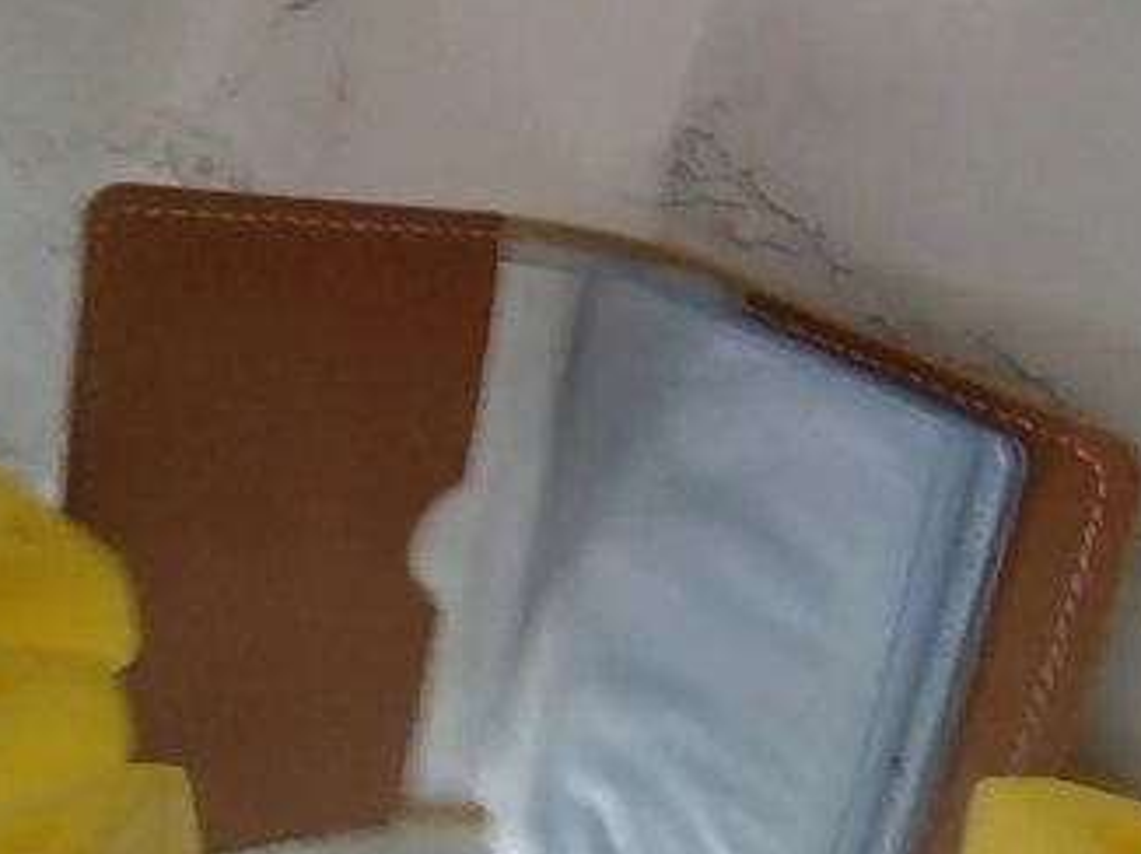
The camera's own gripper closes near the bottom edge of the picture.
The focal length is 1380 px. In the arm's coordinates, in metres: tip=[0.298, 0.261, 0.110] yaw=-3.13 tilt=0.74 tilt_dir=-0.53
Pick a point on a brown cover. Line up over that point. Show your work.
Brown cover: at (281, 351)
Spot straight below the gripper: (1025, 584)
Offset right in the image ≈ -0.092 m
Offset up in the image ≈ 0.023 m
Image right, in the arm's axes = (cos(yaw), sin(yaw)) = (cos(-3.13), sin(-3.13)) = (-1.000, -0.012)
Image up, in the arm's axes = (-sin(yaw), cos(yaw)) = (0.012, -1.000)
Move = offset right × image right + offset up × image up = -0.092 × (-1.000, -0.012) + 0.023 × (0.012, -1.000) = (0.092, -0.022) m
Target = tip + move = (0.298, 0.261) + (0.092, -0.022) = (0.390, 0.239) m
Length of the move = √(0.092² + (-0.022)²) = 0.095 m
Lined up already (within 0.02 m)? 0.095 ≥ 0.02, so no
